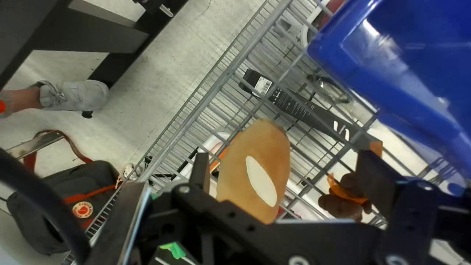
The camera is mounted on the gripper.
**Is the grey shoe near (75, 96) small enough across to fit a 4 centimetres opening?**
No.

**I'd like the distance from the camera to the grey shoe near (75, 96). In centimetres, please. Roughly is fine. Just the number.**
78

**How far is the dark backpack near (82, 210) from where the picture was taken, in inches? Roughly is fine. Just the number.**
36

